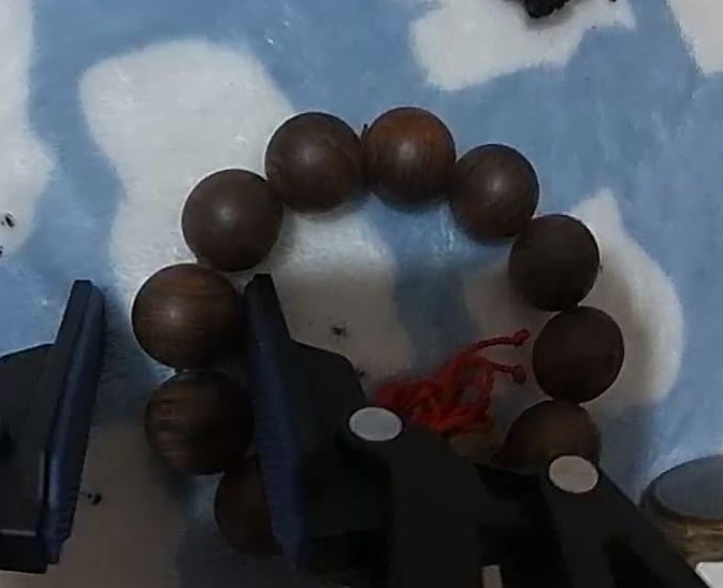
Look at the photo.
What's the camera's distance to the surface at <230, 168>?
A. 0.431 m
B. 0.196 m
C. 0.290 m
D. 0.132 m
D
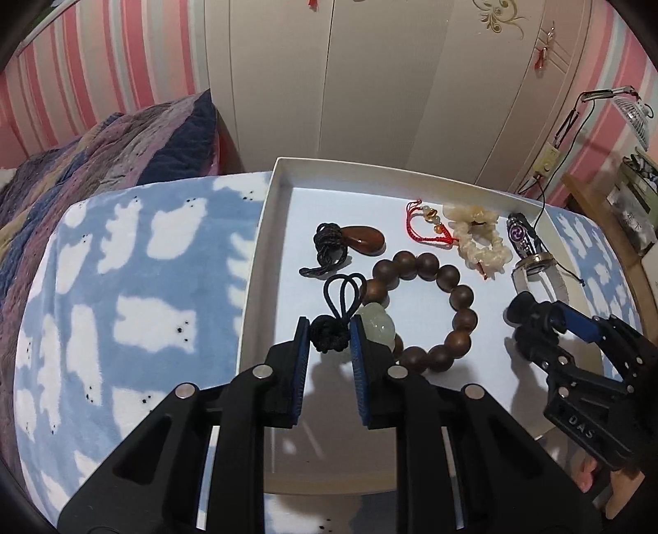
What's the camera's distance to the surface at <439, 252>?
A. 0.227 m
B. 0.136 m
A
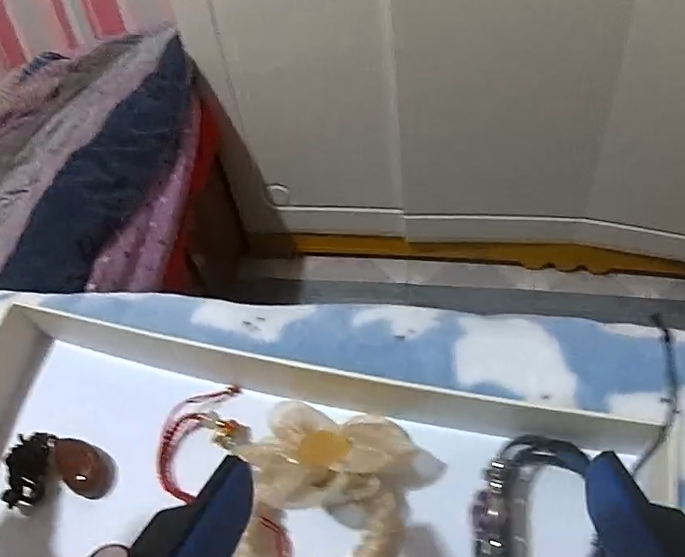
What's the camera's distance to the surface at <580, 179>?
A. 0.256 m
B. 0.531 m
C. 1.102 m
C
